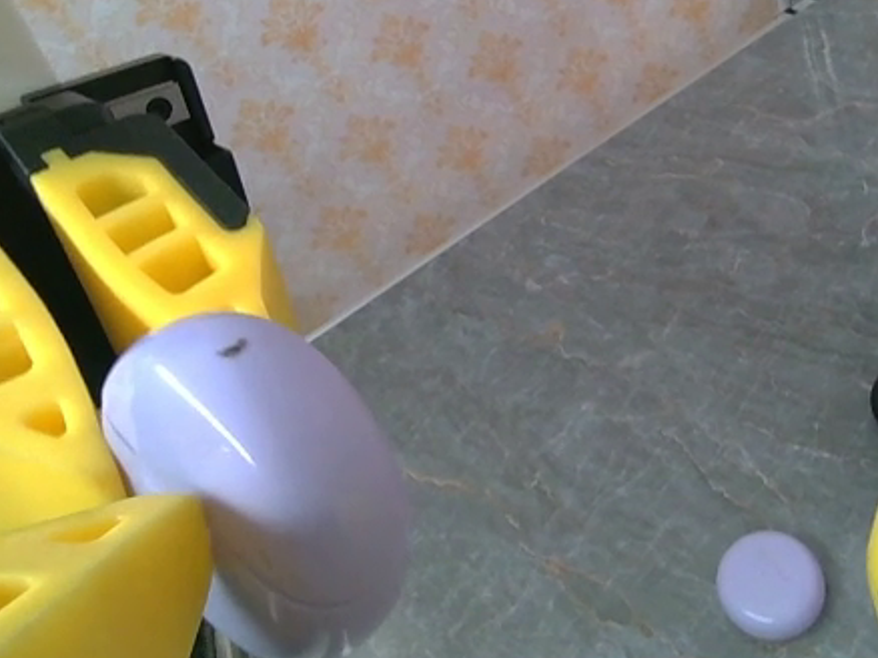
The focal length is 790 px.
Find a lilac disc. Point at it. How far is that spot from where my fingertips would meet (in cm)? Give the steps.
Where the fingertips would meet: pixel (540, 527), depth ≈ 9.3 cm
Lilac disc: pixel (772, 588), depth ≈ 35.9 cm
Ahead = object depth - fingertip depth = 35.9 - 9.3 = 26.6 cm
Right of the fingertips ≈ 10.8 cm
Down from the fingertips ≈ 12.9 cm
Straight-line distance = √(ahead² + right² + down²) = √(26.6² + 10.8² + 12.9²) = 31.5 cm
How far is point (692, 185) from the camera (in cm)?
63.3
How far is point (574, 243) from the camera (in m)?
0.643
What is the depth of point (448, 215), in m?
0.798
